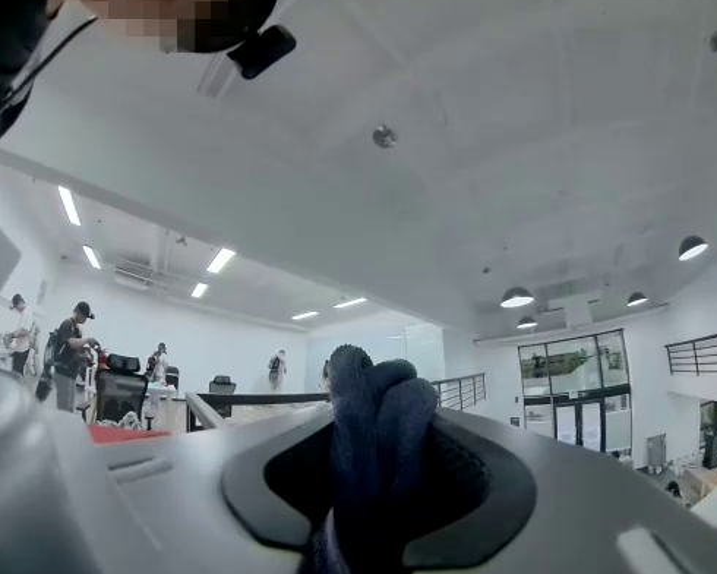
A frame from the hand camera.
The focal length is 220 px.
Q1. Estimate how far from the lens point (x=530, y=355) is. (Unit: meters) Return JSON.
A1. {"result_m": 5.189}

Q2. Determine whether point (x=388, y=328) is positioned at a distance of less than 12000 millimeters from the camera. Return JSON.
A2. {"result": true}

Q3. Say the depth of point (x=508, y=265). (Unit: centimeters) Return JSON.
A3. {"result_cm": 384.4}

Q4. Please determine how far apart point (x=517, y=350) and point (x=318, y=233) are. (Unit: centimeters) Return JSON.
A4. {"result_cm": 650.6}

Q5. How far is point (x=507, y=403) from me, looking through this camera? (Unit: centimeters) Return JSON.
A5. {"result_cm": 505.6}

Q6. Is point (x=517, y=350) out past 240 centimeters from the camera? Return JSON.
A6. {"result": true}

